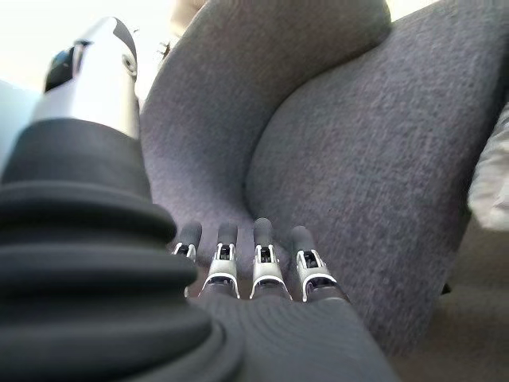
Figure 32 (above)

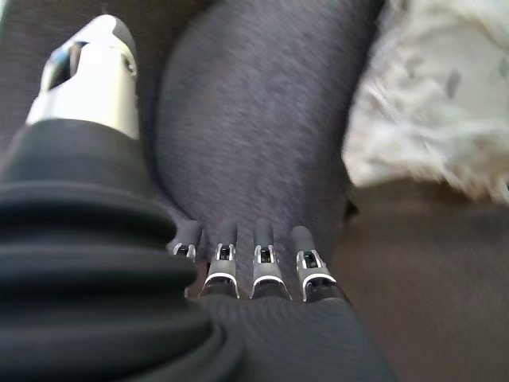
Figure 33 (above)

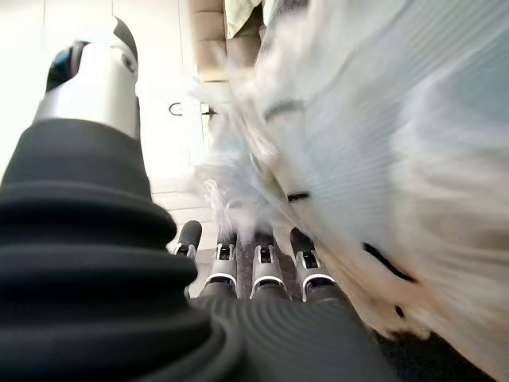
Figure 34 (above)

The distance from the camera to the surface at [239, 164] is 13.8 cm.
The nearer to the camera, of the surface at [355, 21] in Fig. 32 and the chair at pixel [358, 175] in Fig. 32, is the chair at pixel [358, 175] in Fig. 32.
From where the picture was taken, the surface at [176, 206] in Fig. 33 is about 51.7 cm away.
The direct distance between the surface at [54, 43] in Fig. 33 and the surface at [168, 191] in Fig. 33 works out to 39.6 cm.
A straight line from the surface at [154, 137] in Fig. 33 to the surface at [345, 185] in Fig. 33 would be 51.1 cm long.
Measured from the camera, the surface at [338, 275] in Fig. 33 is 61.7 cm away.
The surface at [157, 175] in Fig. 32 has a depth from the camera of 59.2 cm.
